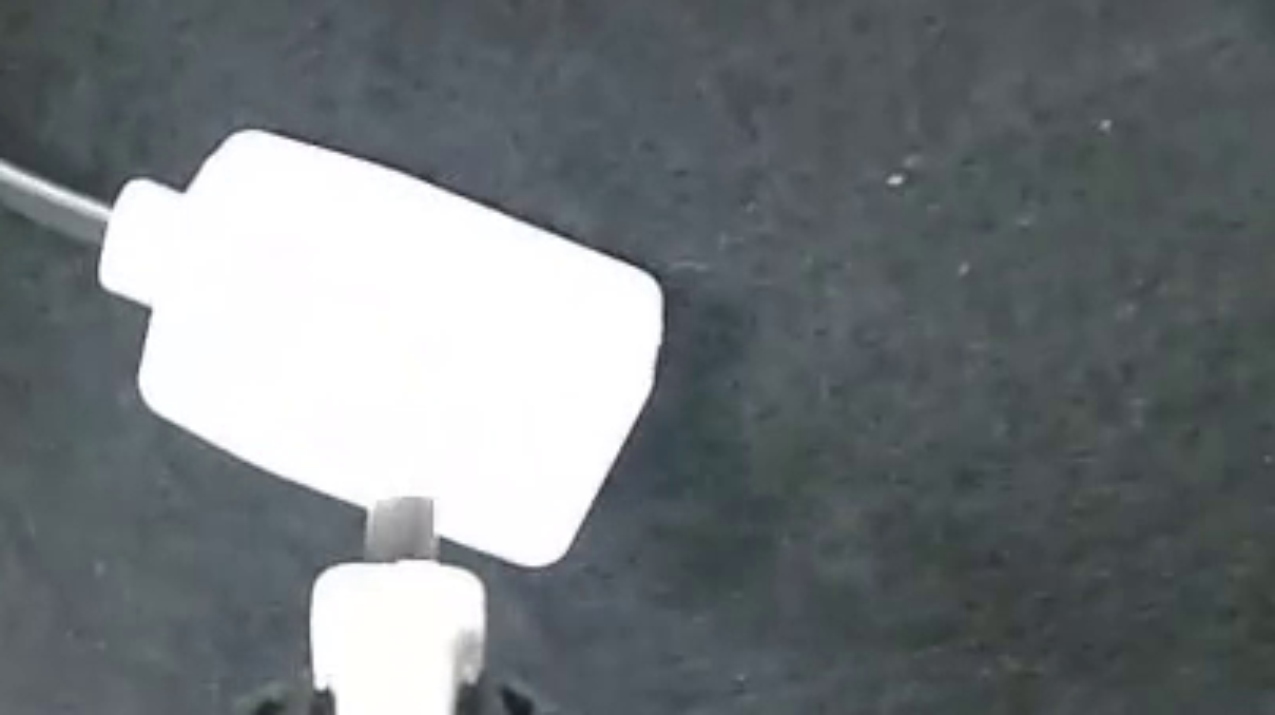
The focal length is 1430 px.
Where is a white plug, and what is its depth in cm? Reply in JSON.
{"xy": [374, 336], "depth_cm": 14.5}
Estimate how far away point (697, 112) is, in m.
0.141
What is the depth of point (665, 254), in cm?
15.1
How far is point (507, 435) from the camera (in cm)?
14.7
